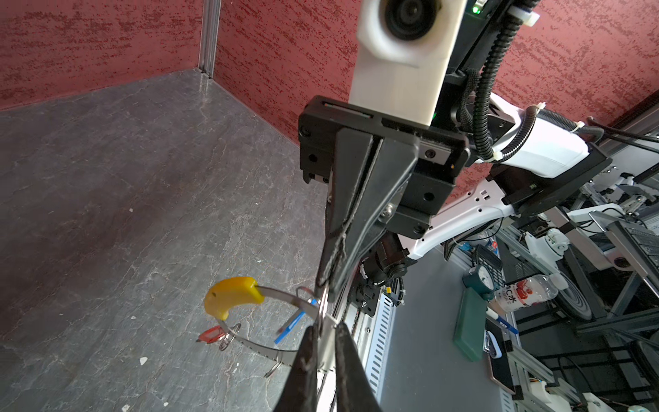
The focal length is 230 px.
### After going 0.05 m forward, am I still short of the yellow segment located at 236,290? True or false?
false

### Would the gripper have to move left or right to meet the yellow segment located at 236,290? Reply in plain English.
The side of the gripper that the yellow segment located at 236,290 is on is the left.

